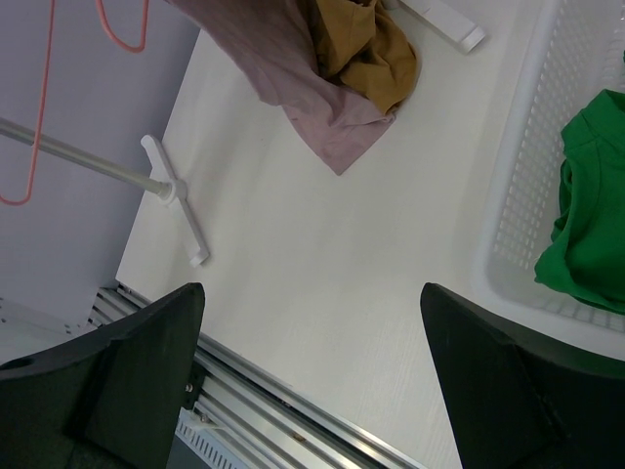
As pictured, is the green garment at pixel (582, 266) to the left or the right of the gripper fingers?
right

In the camera view, which horizontal direction from the gripper is the pink garment at pixel (264, 34) in?
left

In this photo, with respect to the pink garment at pixel (264, 34), does the white basket at pixel (573, 59) appear left or right?
right

